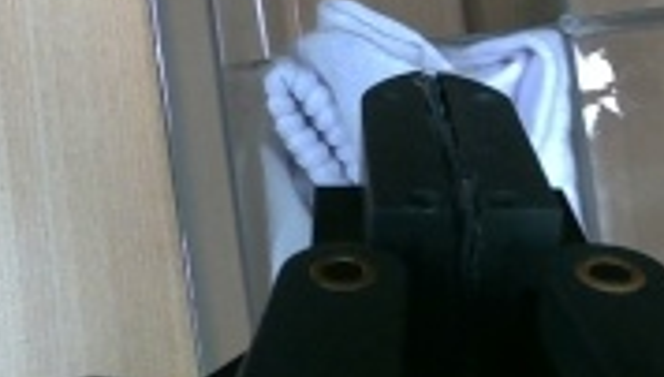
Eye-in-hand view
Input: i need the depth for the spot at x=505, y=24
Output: 189 millimeters
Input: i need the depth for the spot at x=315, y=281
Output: 74 millimeters
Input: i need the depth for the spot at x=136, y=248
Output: 201 millimeters
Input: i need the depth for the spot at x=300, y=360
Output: 64 millimeters
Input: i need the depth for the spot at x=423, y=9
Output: 189 millimeters
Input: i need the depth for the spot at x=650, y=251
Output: 195 millimeters
